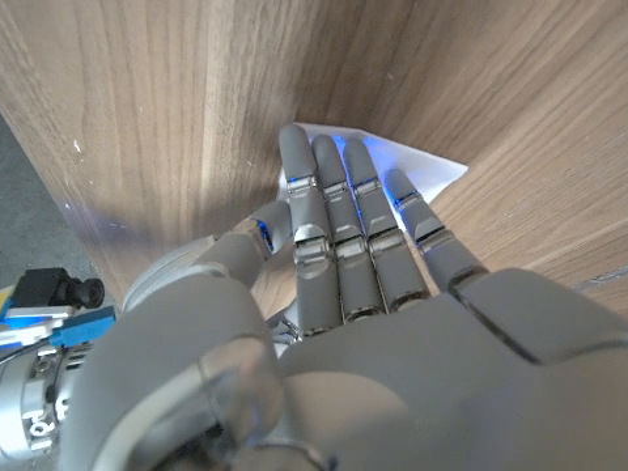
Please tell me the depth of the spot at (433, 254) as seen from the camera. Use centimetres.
10.7 cm.

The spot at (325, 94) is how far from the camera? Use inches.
5.7 in.

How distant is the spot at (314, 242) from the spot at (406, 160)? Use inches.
3.6 in.

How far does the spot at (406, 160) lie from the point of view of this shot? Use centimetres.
17.0 cm.

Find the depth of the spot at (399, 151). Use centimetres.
16.6 cm.

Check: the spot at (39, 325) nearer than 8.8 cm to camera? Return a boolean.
False

